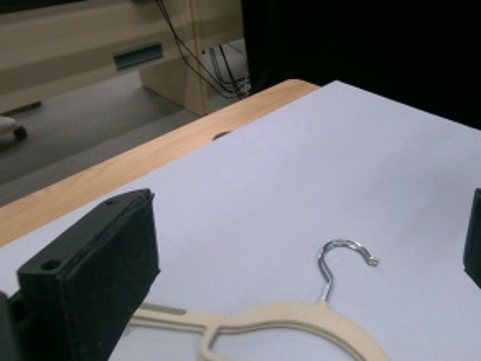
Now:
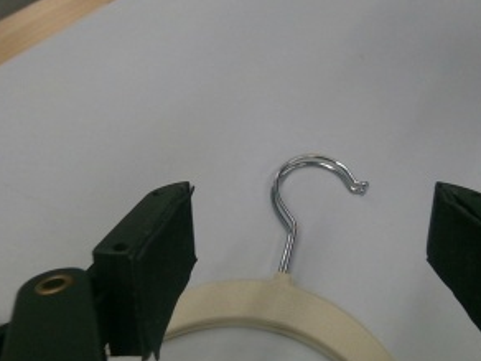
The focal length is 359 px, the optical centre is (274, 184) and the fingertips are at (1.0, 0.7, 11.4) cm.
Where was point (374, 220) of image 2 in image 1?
[382, 281]
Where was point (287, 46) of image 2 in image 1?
[333, 173]
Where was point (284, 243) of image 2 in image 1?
[324, 287]
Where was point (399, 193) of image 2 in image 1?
[400, 268]
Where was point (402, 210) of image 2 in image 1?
[401, 277]
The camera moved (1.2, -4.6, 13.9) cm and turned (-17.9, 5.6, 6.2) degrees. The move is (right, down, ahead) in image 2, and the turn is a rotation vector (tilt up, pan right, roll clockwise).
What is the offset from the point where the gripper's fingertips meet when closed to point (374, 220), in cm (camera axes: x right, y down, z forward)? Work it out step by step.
Same point in image 1: (382, 281)
Lens distortion: small
With the camera's turn undone = (382, 281) rotated by (17.9, -5.6, -6.2) degrees = (345, 156)
Disparity in y = 156 - 220 = -64 px
Pixels from centre = 156 - 184 = -28 px
Depth = (focal length * move down - pixels from centre * move ahead) / disparity = (359 * (-4.6) - (-28) * 13.9) / (-64) = (-1651.4 - (-389.2)) / (-64) = -1262.2 / (-64) = 19.7 cm
Right of the camera = (x - centre x) * depth / focal length = (374 - 274) * 19.7 / 359 = 5.5 cm
Down from the camera = (y - centre y) * depth / focal length = (220 - 184) * 19.7 / 359 = 2.0 cm
Offset = (right, down, depth) - fingertips = (5.5, 2.0, 19.7) - (1.0, 0.7, 11.4) = (4.5, 1.3, 8.3) cm
If I closed now, would that point be between the fingertips? no
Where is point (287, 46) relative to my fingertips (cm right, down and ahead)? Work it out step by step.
Same point in image 1: (333, 173)
Lens distortion: small
With the camera's turn undone = (333, 173) rotated by (17.9, -5.6, -6.2) degrees = (292, 52)
Disparity in y = 52 - 46 = 6 px, too small to triangulate
Depth ≈ 28.5 cm
Right of the camera = (x - centre x) * depth / focal length = (287 - 274) * 28.5 / 359 = 1.0 cm
Down from the camera = (y - centre y) * depth / focal length = (46 - 184) * 28.5 / 359 = -11.0 cm
Offset = (right, down, depth) - fingertips = (1.0, -11.0, 28.5) - (1.0, 0.7, 11.4) = (0.0, -11.7, 17.1) cm
If I closed now, would that point be between the fingertips? no
